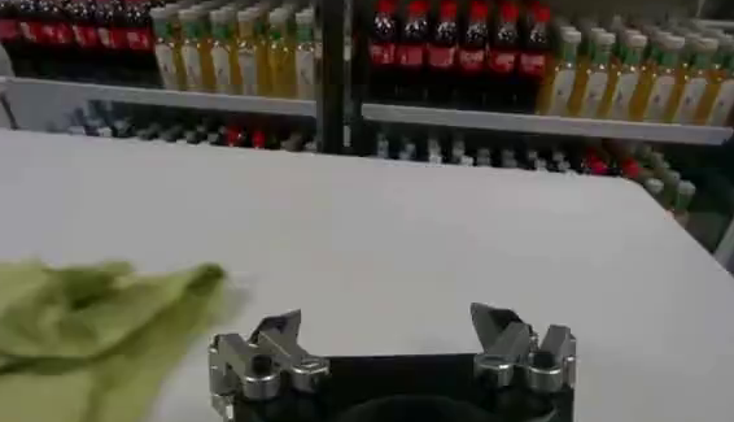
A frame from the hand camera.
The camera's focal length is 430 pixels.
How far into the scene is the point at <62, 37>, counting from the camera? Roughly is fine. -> 112 centimetres
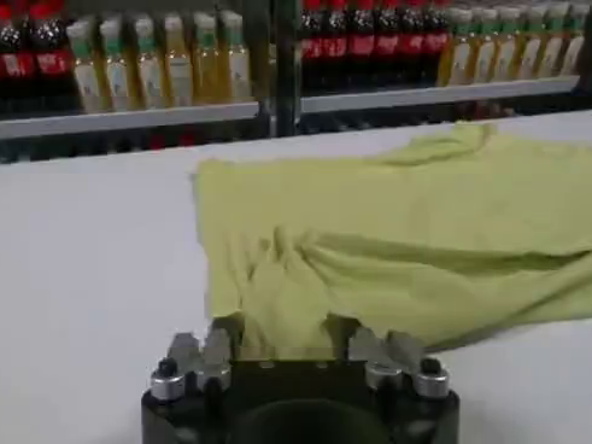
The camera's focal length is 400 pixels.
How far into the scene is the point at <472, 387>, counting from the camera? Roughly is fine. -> 21 centimetres
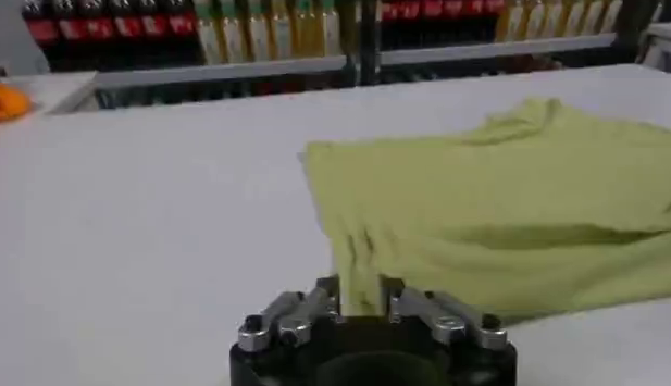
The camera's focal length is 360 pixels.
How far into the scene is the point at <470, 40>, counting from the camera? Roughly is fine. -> 120 centimetres
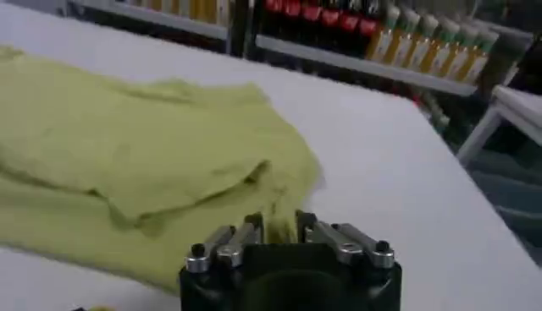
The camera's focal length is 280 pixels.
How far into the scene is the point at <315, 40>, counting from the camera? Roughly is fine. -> 108 centimetres
